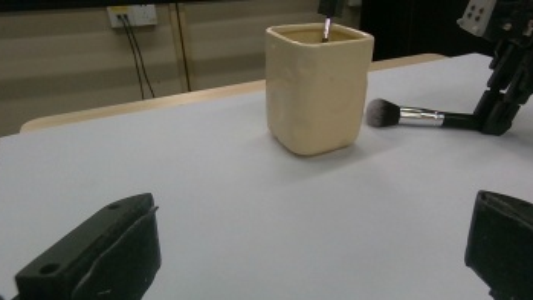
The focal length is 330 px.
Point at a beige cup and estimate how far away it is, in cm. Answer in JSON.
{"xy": [316, 71], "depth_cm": 27.7}
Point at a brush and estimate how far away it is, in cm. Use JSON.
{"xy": [385, 115], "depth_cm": 38.3}
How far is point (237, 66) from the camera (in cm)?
161.3
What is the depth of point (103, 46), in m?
1.265
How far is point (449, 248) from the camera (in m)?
0.234
